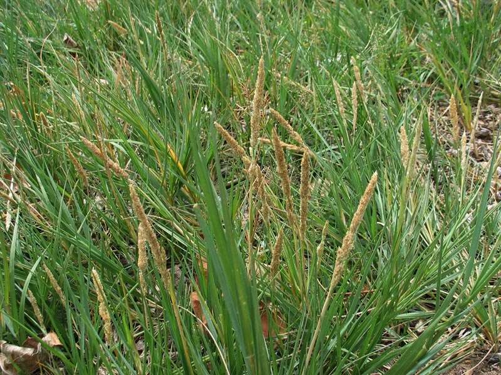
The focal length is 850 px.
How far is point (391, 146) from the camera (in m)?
1.387
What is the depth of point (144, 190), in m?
1.288
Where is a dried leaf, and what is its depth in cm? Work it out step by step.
Pixel: (198, 309)
Endpoints: (192, 292), (205, 329)
Apparent span = √((205 - 192)² + (329 - 292)²) = 39 px
True span ≈ 5.0 cm
Distance from the camera = focal length × true span / apparent span = 850 × 5.0 / 39 = 109.0 cm
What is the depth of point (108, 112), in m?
1.467
